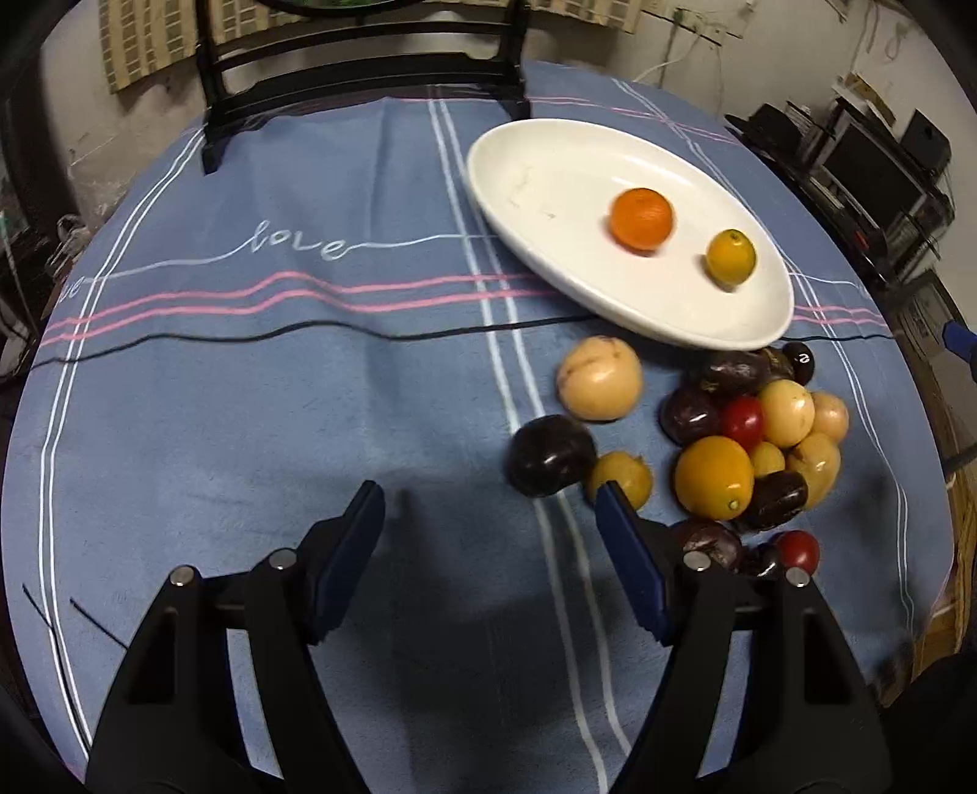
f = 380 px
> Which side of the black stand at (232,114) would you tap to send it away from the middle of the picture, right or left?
right
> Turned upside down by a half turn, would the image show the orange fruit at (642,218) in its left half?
yes
